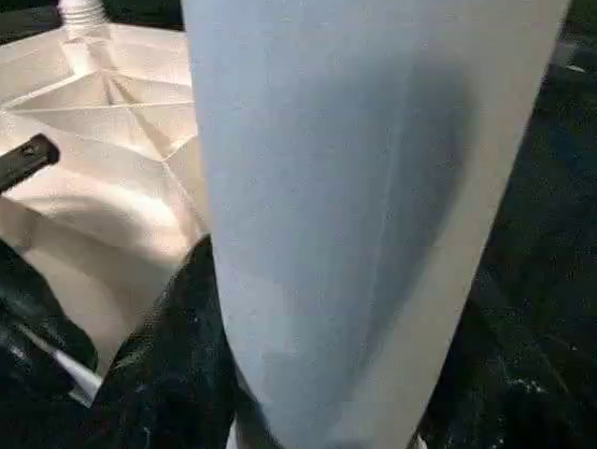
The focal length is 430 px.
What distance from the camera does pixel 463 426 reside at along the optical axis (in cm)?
7.0

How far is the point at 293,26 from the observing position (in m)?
0.042

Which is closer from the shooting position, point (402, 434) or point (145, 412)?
point (145, 412)

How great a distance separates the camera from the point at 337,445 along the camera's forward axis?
7.7cm

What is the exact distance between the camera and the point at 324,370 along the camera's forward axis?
0.219 ft

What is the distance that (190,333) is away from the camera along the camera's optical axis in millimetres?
66

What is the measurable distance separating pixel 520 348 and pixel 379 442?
0.106 ft

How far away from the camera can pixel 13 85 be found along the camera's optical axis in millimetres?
362

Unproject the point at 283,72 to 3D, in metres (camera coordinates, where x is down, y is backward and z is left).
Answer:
(-0.016, -0.044, 0.002)

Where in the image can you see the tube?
(355, 169)

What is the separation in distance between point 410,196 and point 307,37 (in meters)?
0.022

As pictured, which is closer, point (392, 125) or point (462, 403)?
point (392, 125)

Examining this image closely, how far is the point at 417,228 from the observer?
0.176 ft

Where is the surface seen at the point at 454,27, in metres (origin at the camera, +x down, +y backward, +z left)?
(-0.019, -0.041, -0.015)

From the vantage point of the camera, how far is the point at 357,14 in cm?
4.0

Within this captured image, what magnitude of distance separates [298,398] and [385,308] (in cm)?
2.4

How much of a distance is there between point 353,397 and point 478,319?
2.5cm
